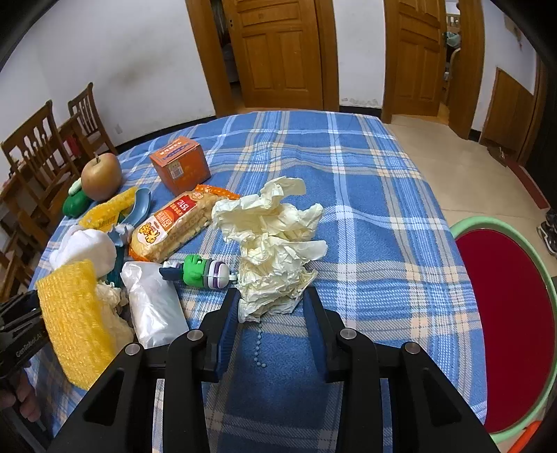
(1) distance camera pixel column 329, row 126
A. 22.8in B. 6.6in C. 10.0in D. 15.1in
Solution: C.
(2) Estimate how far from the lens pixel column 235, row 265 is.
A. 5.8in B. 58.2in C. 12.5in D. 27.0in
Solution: A.
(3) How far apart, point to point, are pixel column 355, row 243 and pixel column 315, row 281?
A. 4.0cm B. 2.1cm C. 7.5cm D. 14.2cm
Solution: A.
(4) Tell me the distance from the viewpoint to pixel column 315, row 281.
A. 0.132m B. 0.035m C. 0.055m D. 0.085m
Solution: A.
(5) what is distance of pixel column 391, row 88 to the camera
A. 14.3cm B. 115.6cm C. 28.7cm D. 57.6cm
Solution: B.
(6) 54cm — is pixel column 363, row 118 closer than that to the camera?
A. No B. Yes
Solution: B.
